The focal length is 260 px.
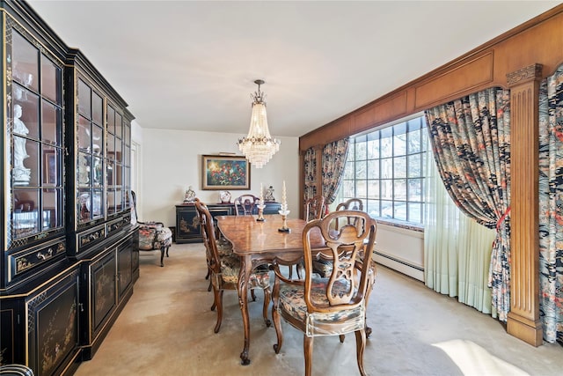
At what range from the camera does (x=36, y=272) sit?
152 cm

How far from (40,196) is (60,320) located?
30.9 inches

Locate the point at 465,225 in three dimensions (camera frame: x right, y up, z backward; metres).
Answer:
(2.01, -0.41, -2.87)

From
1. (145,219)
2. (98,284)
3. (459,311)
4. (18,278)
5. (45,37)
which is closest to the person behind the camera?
(18,278)

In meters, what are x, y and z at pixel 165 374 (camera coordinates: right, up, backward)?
(-0.77, -1.25, -1.76)

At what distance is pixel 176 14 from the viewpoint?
1.89 metres

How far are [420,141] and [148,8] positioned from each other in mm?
3572

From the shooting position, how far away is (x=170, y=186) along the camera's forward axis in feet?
19.5

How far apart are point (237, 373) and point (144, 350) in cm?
80

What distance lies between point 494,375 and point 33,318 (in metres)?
2.78

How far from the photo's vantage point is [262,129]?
131 inches

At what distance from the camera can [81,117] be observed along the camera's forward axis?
2.06 m

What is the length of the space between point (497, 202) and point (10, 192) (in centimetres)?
353

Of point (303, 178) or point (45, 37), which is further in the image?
point (303, 178)

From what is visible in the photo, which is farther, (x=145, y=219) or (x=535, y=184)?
(x=145, y=219)

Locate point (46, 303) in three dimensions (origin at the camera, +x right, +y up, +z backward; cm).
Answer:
(-133, -65, -149)

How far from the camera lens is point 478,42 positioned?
234 centimetres

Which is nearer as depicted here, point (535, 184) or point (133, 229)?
point (535, 184)

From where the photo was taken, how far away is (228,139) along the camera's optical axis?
6.29 m

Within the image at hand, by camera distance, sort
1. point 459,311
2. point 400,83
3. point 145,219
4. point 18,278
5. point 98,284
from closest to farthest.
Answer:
1. point 18,278
2. point 98,284
3. point 459,311
4. point 400,83
5. point 145,219

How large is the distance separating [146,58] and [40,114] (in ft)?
4.09

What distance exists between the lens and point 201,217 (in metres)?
2.47

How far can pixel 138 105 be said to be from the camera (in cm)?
409
